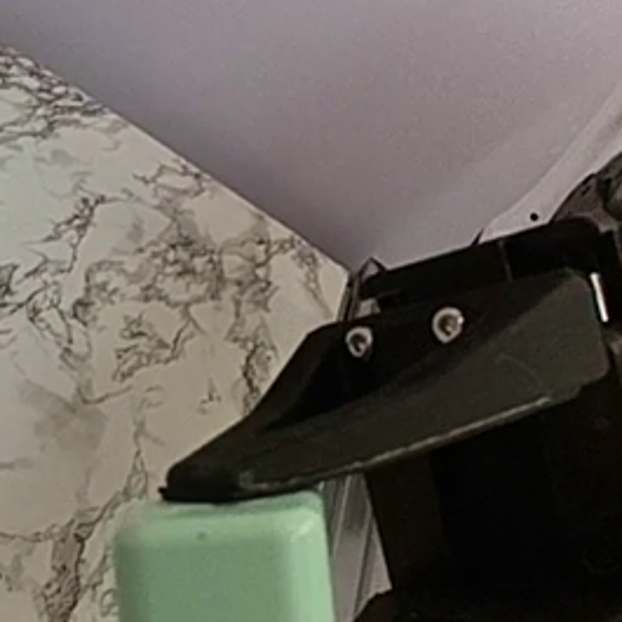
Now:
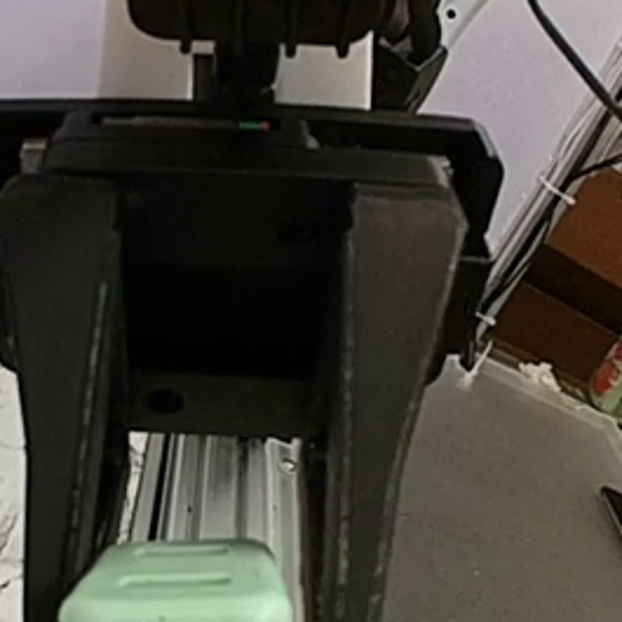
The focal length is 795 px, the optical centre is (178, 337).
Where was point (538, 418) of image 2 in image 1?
out of view
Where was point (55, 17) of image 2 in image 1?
[263, 24]
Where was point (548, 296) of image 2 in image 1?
out of view
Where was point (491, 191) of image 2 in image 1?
moved
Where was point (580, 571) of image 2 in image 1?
out of view
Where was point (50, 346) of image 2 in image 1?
moved
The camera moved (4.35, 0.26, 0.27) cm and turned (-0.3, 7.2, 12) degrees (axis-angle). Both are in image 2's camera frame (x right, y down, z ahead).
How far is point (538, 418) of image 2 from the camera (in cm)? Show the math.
In image 1: out of view, so can't triangulate
Estimated depth ≈ 75.6 cm
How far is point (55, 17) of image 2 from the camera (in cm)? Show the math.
In image 1: (263, 24)
Lens distortion: too large to triangulate
Estimated depth ≈ 70.0 cm
